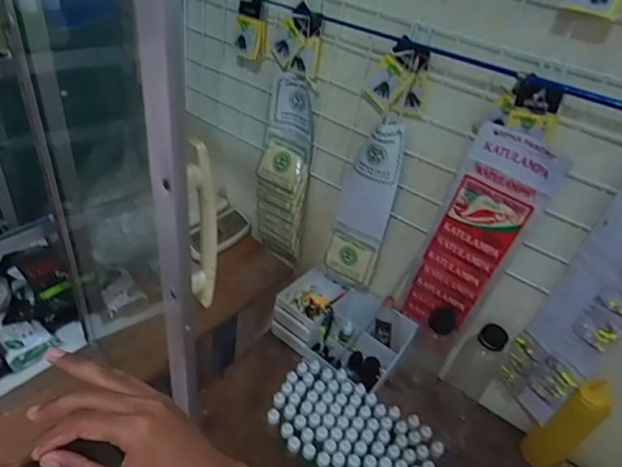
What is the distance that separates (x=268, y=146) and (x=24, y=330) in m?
0.493

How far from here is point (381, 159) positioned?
2.371ft

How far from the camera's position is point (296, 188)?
0.843 meters

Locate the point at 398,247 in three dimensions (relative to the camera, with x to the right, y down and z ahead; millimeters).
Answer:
(149, 24, 818)

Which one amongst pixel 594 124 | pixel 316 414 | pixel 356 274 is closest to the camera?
pixel 594 124

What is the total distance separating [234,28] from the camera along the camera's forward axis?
0.814m

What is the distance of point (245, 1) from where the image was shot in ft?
2.449

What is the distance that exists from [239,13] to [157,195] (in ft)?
1.870

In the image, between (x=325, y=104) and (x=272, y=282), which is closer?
(x=325, y=104)

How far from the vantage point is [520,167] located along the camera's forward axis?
2.060 ft

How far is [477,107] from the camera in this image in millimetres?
647

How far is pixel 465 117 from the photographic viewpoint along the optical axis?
0.662m

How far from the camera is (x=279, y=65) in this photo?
780 millimetres

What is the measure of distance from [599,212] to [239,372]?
0.598 metres

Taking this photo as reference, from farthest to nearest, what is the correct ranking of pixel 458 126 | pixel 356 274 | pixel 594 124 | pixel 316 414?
pixel 356 274, pixel 316 414, pixel 458 126, pixel 594 124

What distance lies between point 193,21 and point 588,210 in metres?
0.708

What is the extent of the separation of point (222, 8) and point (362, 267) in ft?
1.702

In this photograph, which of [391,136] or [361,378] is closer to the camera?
[391,136]

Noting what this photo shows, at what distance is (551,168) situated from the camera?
2.001ft

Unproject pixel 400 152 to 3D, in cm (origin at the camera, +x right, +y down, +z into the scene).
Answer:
(13.4, -12.2, 72.4)

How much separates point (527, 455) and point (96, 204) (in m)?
0.829

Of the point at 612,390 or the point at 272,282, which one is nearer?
the point at 612,390

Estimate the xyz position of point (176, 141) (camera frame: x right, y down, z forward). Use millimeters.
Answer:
(-80, -54, 272)
